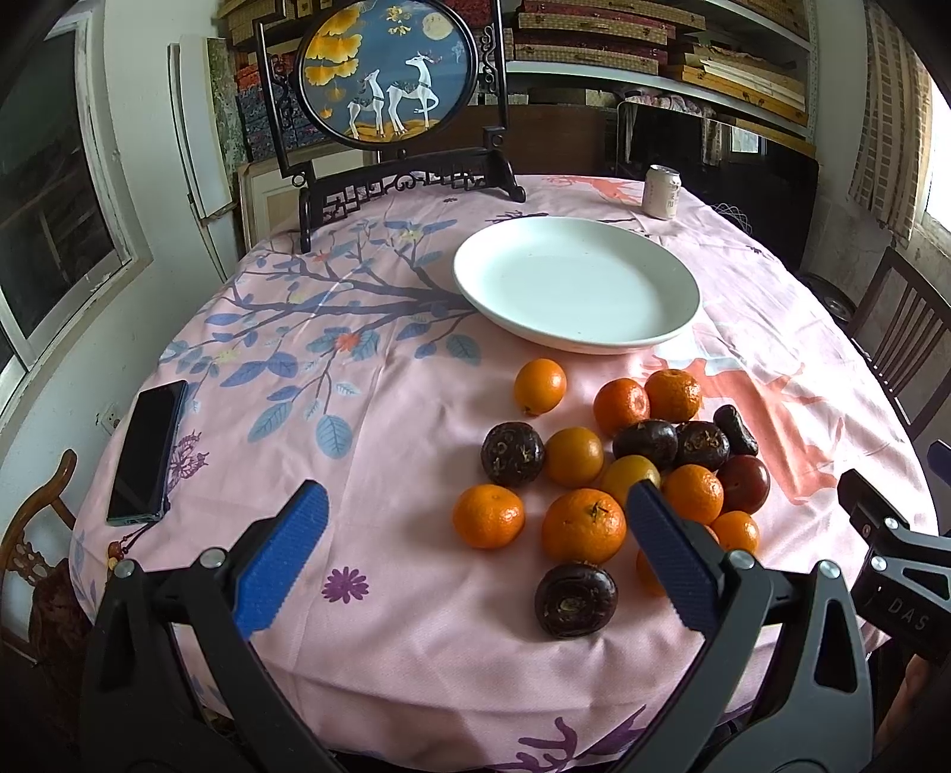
In terms of depth, which comes first from the camera: the single orange fruit or the dark wooden stand? Tell me briefly.
Answer:
The single orange fruit, I think.
How wide do my fingers need to spread to hold the single orange fruit? Answer in a sentence.
Answer:
I'd say 4.0 centimetres.
How far is the dark wooden stand seen at [386, 71] located from the single orange fruit seen at [541, 387]? Tell me briefly.
Answer:
approx 55.1 centimetres
